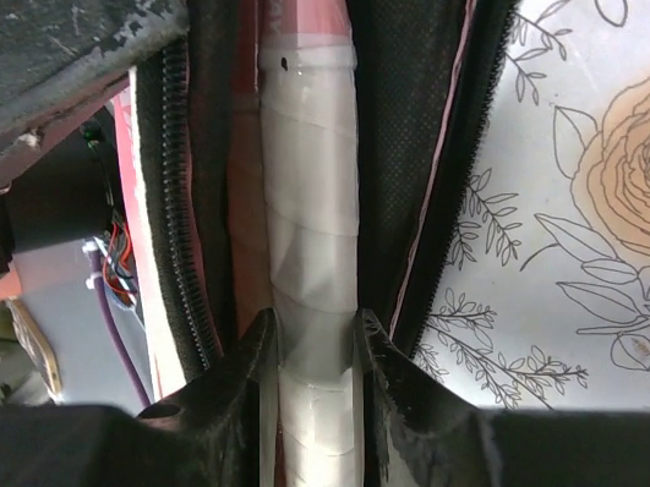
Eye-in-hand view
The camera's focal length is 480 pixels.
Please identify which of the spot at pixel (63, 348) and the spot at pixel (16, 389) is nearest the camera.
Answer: spot at pixel (63, 348)
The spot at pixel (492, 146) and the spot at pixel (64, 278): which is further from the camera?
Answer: spot at pixel (64, 278)
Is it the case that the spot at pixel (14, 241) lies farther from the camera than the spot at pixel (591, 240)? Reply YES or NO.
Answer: YES
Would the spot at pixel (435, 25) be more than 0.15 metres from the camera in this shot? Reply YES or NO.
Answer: NO
